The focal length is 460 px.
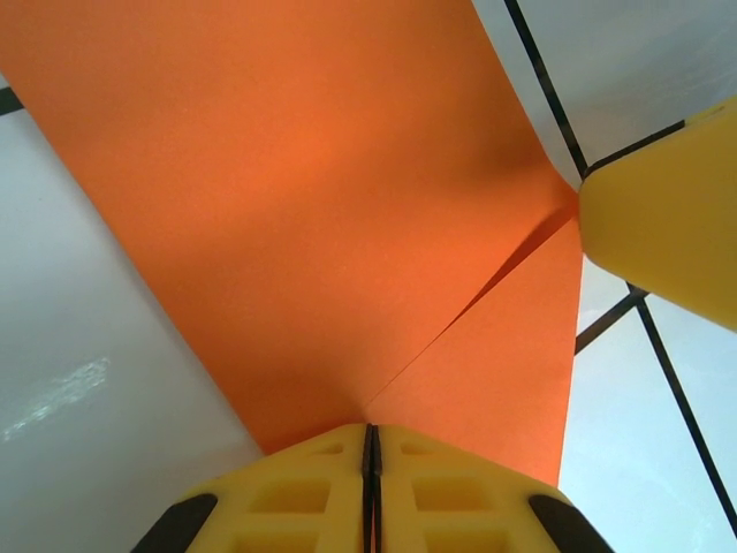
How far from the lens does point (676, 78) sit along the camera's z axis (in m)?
0.135

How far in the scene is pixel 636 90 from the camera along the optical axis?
0.128 m

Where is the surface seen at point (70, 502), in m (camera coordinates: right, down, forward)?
(-0.050, 0.038, 0.077)

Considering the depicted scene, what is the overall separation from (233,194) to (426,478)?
0.060 metres

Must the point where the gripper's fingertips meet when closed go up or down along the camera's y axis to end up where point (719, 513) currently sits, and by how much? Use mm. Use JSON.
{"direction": "down", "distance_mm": 36}

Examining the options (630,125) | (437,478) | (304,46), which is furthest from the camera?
(630,125)

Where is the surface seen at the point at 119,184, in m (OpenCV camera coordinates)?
(-0.044, -0.017, 0.080)

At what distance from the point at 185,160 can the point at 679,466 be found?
0.153m

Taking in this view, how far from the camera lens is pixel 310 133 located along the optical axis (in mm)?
92

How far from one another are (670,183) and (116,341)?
0.093 meters

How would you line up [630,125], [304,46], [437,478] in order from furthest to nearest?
[630,125]
[304,46]
[437,478]

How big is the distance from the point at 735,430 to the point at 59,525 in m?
0.178

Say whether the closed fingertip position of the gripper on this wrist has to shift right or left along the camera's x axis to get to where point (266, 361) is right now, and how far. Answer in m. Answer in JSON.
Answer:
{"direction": "left", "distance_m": 0.020}

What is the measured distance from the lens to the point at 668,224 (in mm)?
68

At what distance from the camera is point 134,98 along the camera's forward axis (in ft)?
0.266

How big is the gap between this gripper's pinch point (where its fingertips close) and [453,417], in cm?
2.0

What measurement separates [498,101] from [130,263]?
0.089 m

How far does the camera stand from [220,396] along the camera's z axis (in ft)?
0.278

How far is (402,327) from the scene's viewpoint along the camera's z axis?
97 millimetres

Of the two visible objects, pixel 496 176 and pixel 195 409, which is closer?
pixel 195 409

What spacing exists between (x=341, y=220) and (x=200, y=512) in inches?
2.22

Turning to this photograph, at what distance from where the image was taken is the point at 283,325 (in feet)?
0.289

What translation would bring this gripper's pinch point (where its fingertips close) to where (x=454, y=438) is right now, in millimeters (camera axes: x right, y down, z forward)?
(18, 2, 8)

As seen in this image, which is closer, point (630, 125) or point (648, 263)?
point (648, 263)

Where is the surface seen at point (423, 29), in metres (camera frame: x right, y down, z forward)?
(0.013, -0.057, 0.102)

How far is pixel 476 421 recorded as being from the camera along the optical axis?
0.342 ft
